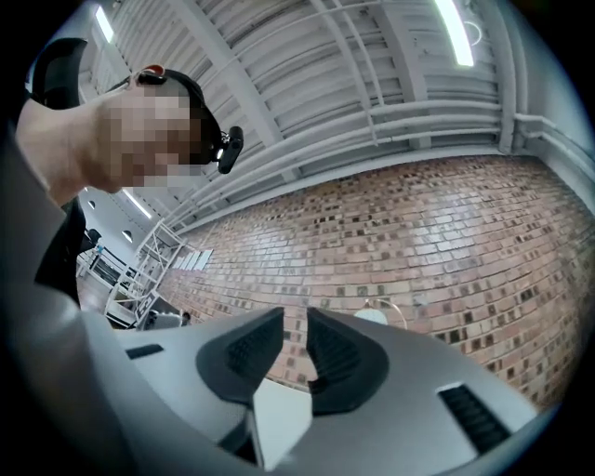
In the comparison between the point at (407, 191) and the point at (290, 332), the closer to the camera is the point at (290, 332).
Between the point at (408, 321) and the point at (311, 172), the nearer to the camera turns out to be the point at (408, 321).
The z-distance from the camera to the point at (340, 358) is 65 millimeters.
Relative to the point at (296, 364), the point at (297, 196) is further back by 959 millimeters.
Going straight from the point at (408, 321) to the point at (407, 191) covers 866 millimeters.
